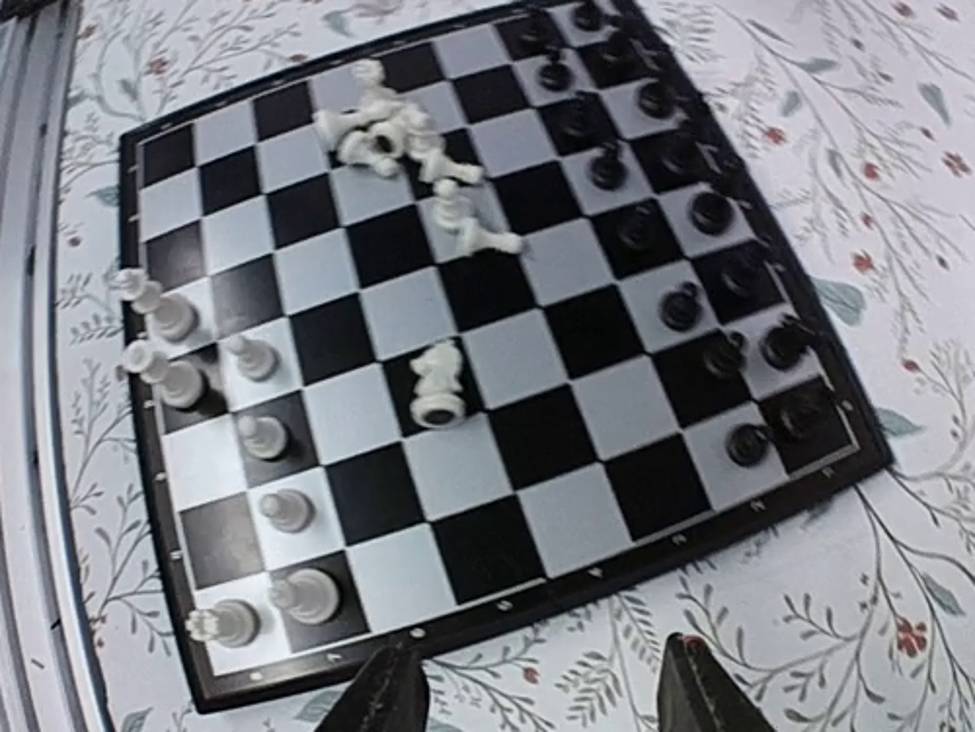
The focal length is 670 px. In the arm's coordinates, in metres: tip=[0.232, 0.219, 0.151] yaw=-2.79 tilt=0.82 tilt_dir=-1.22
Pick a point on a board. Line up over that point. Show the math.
Board: pixel (585, 479)
Where the gripper would land: (535, 627)
Offset right in the picture: about 0.018 m
Offset up in the picture: about 0.052 m
Picture right, in the arm's axes = (cos(yaw), sin(yaw)) = (cos(-2.79), sin(-2.79)) = (-0.939, -0.344)
Picture up, in the arm's axes = (-sin(yaw), cos(yaw)) = (0.344, -0.939)
Move = offset right * picture right + offset up * picture up = 0.018 * (-0.939, -0.344) + 0.052 * (0.344, -0.939) = (0.001, -0.055) m
New position = tip + move = (0.232, 0.219) + (0.001, -0.055) = (0.233, 0.164) m
Distance to move = sqrt(0.001^2 + (-0.055)^2) = 0.055 m
Lined up before the move (within 0.02 m)? 0.055 >= 0.02, so no
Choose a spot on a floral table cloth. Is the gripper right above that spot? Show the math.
Floral table cloth: pixel (940, 631)
Where the gripper would land: (535, 627)
Offset right in the picture: about 0.165 m
Offset up in the picture: about -0.020 m
Picture right, in the arm's axes = (cos(yaw), sin(yaw)) = (cos(-2.79), sin(-2.79)) = (-0.939, -0.344)
Picture up, in the arm's axes = (-sin(yaw), cos(yaw)) = (0.344, -0.939)
Move = offset right * picture right + offset up * picture up = 0.165 * (-0.939, -0.344) + (-0.020) * (0.344, -0.939) = (-0.162, -0.038) m
New position = tip + move = (0.232, 0.219) + (-0.162, -0.038) = (0.070, 0.181) m
Distance to move = sqrt((-0.162)^2 + (-0.038)^2) = 0.166 m
Lined up (within 0.02 m)? 0.166 >= 0.02, so no
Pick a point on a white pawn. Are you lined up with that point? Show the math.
White pawn: pixel (256, 356)
Where the gripper would land: (535, 627)
Offset right in the picture: about -0.103 m
Offset up in the picture: about 0.095 m
Picture right, in the arm's axes = (cos(yaw), sin(yaw)) = (cos(-2.79), sin(-2.79)) = (-0.939, -0.344)
Picture up, in the arm's axes = (-sin(yaw), cos(yaw)) = (0.344, -0.939)
Move = offset right * picture right + offset up * picture up = -0.103 * (-0.939, -0.344) + 0.095 * (0.344, -0.939) = (0.129, -0.054) m
New position = tip + move = (0.232, 0.219) + (0.129, -0.054) = (0.361, 0.165) m
Distance to move = sqrt(0.129^2 + (-0.054)^2) = 0.140 m
Lined up (within 0.02 m)? 0.140 >= 0.02, so no
